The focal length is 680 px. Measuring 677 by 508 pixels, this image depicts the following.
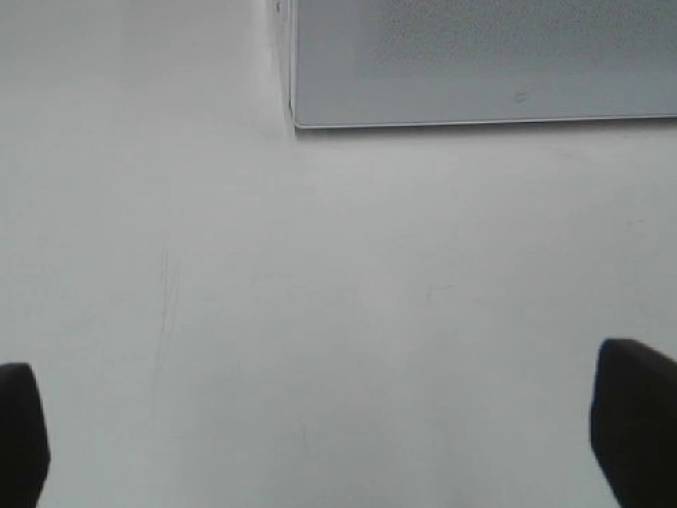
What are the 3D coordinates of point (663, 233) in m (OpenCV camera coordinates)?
(0.235, -0.015, 0.504)

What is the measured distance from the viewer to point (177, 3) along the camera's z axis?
2.226ft

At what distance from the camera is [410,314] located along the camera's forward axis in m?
0.446

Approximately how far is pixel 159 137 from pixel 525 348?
0.323 metres

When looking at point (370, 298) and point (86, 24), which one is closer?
point (370, 298)

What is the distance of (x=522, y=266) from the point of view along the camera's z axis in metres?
0.477

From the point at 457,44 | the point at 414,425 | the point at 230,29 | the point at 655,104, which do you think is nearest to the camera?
the point at 414,425

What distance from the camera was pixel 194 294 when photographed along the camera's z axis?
44.8 centimetres

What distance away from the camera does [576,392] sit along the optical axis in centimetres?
41.7

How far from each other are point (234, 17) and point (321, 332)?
14.86 inches

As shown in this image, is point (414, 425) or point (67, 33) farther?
point (67, 33)

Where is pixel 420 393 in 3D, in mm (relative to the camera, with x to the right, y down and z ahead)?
(48, 83, 409)

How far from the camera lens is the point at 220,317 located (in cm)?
43.8

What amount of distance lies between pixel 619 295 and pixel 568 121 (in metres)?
0.182

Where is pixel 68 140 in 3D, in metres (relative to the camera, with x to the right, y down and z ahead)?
(-0.215, -0.090, 0.539)

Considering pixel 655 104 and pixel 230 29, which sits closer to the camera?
pixel 655 104

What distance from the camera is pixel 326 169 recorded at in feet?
1.743

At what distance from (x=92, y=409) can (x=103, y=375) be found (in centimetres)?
2.2

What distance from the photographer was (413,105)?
532 millimetres

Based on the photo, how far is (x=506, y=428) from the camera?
399 mm

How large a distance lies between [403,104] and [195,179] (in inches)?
6.72

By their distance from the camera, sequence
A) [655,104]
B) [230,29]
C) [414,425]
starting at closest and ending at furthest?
[414,425], [655,104], [230,29]

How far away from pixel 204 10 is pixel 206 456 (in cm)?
46.2
